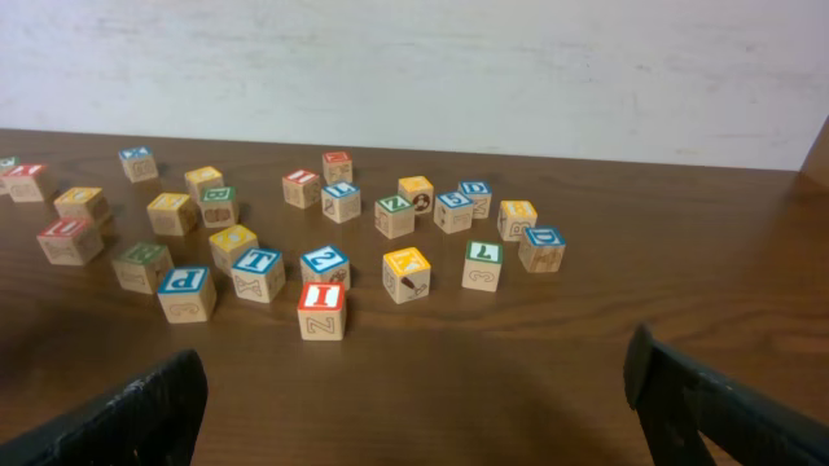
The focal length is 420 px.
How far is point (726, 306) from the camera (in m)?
0.350
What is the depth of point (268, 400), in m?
0.263
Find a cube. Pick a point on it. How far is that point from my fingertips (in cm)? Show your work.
Where the fingertips would meet: at (409, 385), depth ≈ 9.5 cm
Cube: at (407, 269), depth ≈ 32.9 cm
Ahead = object depth - fingertip depth = 32.9 - 9.5 = 23.4 cm
Right of the fingertips ≈ -0.2 cm
Down from the fingertips ≈ -0.5 cm
Total distance = √(ahead² + right² + down²) = √(23.4² + (-0.2)² + (-0.5)²) = 23.4 cm
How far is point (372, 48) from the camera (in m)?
0.540
